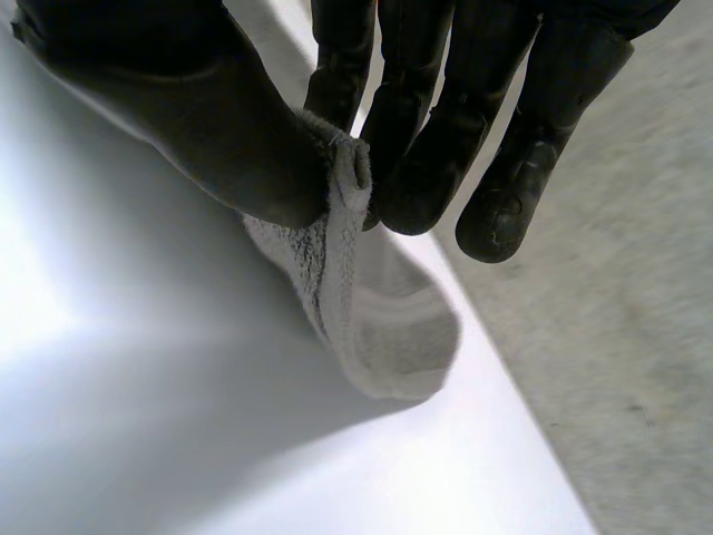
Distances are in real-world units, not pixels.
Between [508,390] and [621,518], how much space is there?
0.174 metres

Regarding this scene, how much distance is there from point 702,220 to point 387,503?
42.0 centimetres

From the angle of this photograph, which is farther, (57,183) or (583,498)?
(583,498)

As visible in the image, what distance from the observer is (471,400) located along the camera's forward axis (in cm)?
47.9

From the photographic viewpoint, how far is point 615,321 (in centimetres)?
49.0

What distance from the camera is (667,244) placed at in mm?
464

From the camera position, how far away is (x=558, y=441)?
521 mm

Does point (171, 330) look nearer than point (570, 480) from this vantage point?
Yes

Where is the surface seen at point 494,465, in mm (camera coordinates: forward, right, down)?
(443, 144, 204)

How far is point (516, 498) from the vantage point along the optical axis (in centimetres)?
43.8

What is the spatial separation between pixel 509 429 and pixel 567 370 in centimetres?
10.2

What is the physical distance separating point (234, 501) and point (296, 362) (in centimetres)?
11.4

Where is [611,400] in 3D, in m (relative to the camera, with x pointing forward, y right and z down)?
(0.490, 0.291, 0.154)

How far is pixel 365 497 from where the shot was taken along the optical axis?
33.0 cm

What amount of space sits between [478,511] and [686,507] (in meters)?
0.236

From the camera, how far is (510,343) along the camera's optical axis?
1.831 ft

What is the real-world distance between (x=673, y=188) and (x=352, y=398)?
40.3 cm

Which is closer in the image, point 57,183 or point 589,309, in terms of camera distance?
point 57,183

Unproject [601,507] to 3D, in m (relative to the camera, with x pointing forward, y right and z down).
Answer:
(0.492, 0.281, 0.276)

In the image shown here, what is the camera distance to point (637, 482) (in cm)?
47.2

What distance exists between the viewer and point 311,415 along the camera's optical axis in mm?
340
